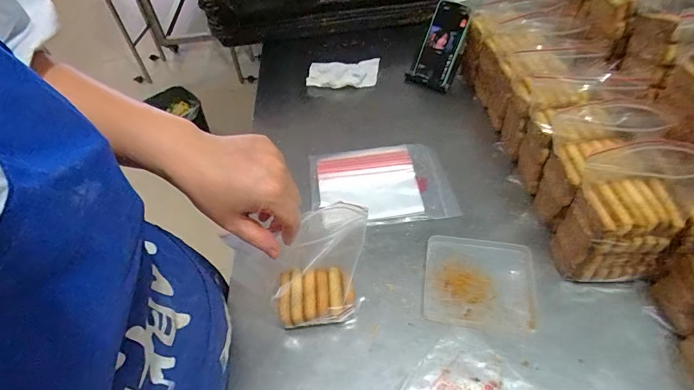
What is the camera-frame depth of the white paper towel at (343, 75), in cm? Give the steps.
Edge pixels: (306, 78), (378, 73)
Actual size across the view ~ 16.2 cm
Size in pixels = sqrt((378 - 306)**2 + (78 - 73)**2) = 72 px
Focal length ~ 410 px
Depth = focal length * actual size / size in pixels = 410 * 16.2 / 72 = 92.2 cm
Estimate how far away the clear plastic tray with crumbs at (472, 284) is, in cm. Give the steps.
Edge pixels: (423, 285), (535, 285)
Actual size across the view ~ 15.5 cm
Size in pixels = 535 - 423 = 112 px
Depth = focal length * actual size / size in pixels = 410 * 15.5 / 112 = 56.7 cm
